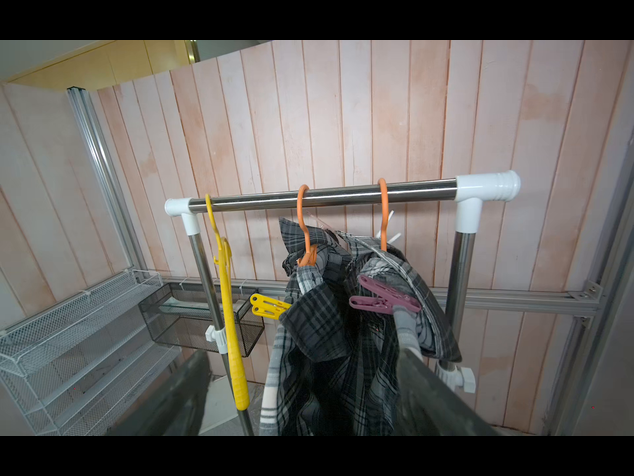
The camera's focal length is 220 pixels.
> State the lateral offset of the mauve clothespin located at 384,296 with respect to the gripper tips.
Right 2.7 in.
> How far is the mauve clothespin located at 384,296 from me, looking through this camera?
7.7 in.
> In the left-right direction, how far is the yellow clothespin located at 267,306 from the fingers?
Left 1.7 in.
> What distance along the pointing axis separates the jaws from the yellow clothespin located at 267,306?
5.0 in.
